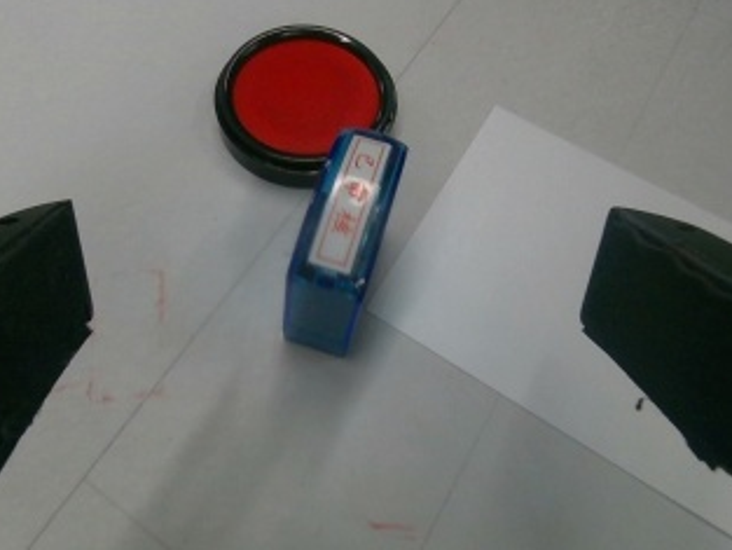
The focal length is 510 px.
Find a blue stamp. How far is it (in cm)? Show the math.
Location: (342, 239)
Edges: (302, 227), (378, 250)
Size in pixels = √((378 - 302)² + (250 - 227)²) = 79 px
True size ≈ 1.9 cm
Depth = focal length · true size / size in pixels = 510 · 1.9 / 79 = 12.3 cm
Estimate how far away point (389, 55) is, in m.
0.216
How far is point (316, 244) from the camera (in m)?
0.119
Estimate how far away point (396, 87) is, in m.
0.209
